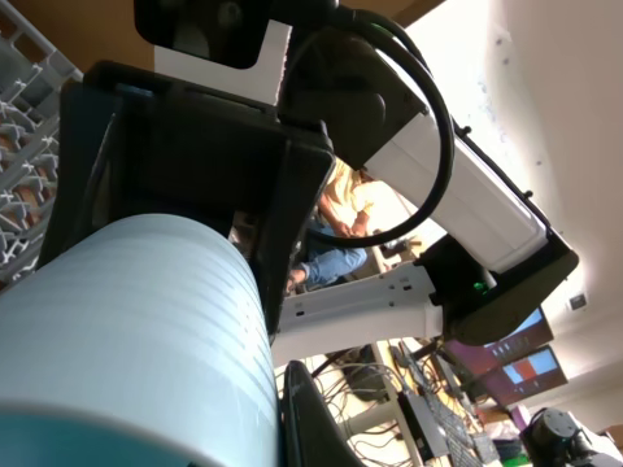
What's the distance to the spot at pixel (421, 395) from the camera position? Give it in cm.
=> 135.9 centimetres
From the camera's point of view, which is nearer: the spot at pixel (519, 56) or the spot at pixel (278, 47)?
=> the spot at pixel (278, 47)
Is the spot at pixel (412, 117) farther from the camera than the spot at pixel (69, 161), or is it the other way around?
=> the spot at pixel (412, 117)
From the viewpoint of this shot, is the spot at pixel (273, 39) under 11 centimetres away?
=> nope
